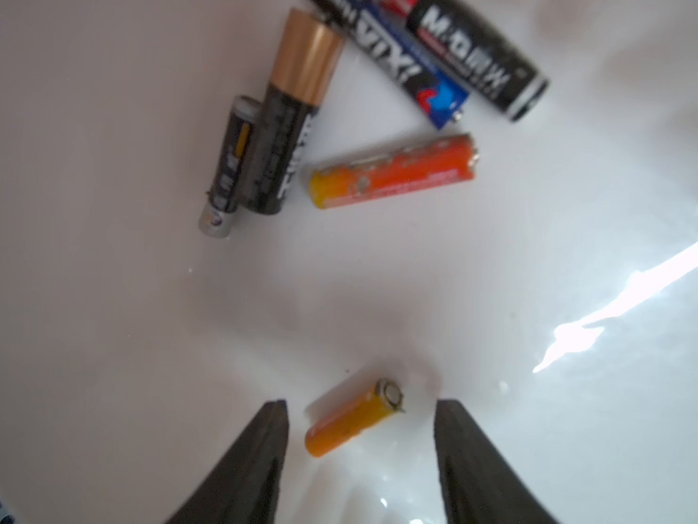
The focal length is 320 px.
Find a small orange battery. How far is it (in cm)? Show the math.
Location: (434, 164)
Edge pixels: (309, 189), (477, 154)
Size in pixels = sqrt((477 - 309)^2 + (189 - 154)^2) = 172 px
Real size: about 4.4 cm
Depth = focal length * real size / size in pixels = 320 * 4.4 / 172 = 8.2 cm
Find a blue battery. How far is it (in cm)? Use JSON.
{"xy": [349, 7], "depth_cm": 7.2}
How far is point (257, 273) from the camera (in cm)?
10.9
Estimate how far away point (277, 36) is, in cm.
8.3
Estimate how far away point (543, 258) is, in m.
0.078
